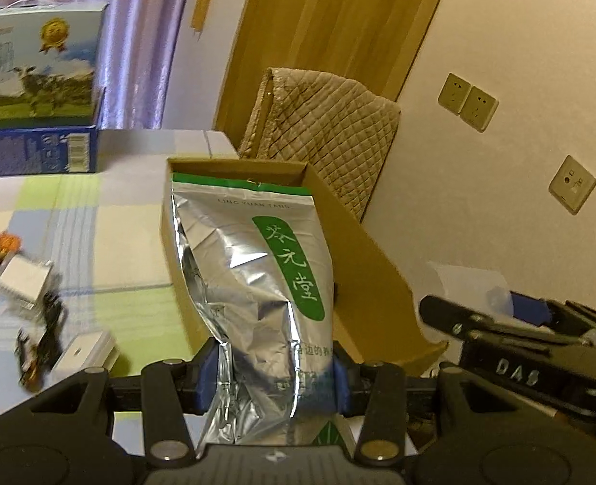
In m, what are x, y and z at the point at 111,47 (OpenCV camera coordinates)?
(-0.760, -0.831, 1.198)

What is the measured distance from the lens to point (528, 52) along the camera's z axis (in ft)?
1.97

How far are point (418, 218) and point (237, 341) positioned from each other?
0.90 m

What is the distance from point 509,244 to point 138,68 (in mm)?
1499

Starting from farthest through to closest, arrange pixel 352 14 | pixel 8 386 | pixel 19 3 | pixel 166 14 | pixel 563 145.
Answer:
pixel 166 14, pixel 352 14, pixel 563 145, pixel 19 3, pixel 8 386

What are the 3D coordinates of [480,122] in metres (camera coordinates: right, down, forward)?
(0.440, -0.291, 0.751)

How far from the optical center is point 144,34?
121.5cm

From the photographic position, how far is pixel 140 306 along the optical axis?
1.332 ft

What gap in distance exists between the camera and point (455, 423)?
6.6 centimetres

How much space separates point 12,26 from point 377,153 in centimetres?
93.2

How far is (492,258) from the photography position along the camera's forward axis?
2.471ft

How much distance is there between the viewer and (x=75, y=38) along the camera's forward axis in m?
0.40

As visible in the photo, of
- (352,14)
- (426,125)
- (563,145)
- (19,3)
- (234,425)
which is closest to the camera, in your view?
(234,425)

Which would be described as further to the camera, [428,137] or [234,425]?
[428,137]

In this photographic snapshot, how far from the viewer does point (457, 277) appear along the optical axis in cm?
22.0

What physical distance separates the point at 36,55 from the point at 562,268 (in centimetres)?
102.0

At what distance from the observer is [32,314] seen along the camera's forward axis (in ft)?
1.07

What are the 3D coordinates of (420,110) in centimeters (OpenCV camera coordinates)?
(34.2, -36.6, 91.2)

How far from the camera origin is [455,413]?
0.07 meters

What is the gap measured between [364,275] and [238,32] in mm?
593

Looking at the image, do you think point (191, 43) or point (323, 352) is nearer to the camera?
point (323, 352)

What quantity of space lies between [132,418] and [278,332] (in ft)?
0.88
